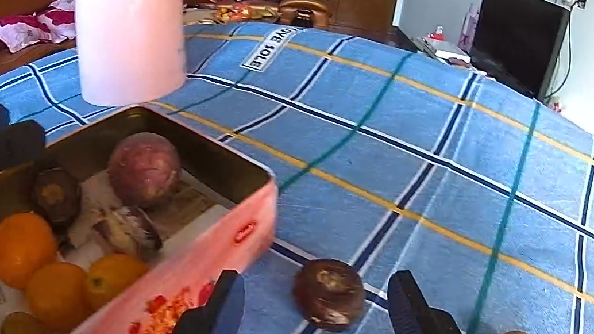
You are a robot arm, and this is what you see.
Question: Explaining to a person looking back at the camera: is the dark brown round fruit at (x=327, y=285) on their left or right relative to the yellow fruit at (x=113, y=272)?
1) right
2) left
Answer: 2)

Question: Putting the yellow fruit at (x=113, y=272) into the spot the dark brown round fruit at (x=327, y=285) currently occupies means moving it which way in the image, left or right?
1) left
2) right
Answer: 2)

